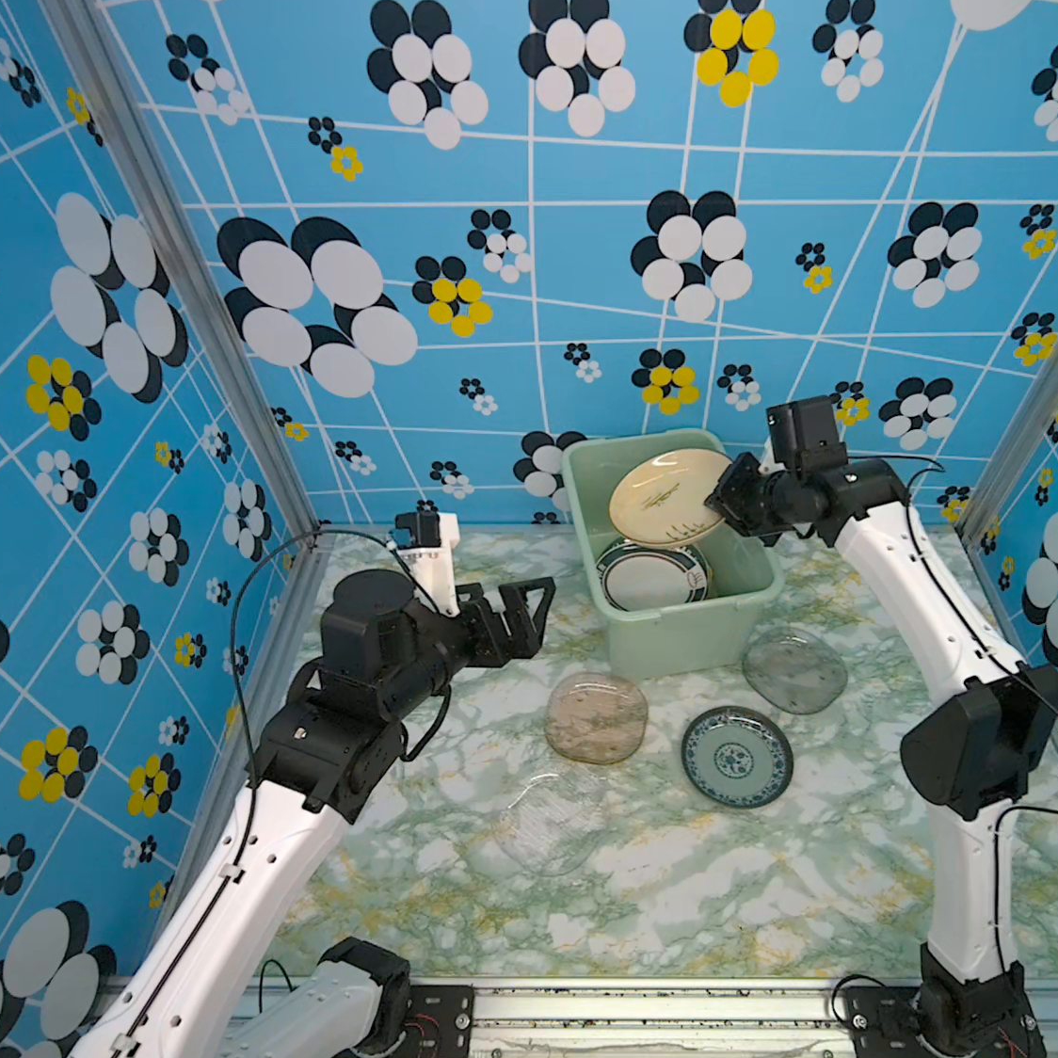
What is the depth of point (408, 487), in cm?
119.9
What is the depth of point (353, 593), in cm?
50.1
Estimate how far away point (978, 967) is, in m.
0.63
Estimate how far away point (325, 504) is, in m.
1.24
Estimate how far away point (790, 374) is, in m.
1.04
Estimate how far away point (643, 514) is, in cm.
90.5
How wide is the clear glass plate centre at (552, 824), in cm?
12.4
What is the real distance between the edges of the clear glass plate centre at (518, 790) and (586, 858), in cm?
12.4
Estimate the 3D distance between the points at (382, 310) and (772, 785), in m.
0.83
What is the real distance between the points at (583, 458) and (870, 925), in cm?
74.9
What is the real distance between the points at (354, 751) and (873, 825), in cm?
70.0
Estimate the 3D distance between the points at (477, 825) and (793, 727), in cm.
45.6
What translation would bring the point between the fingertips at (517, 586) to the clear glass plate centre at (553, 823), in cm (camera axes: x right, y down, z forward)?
2.4, 30.4, 20.3
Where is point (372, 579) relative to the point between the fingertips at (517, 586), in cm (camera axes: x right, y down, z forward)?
-8.7, -0.5, -17.7
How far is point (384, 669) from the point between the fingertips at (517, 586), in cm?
20.5
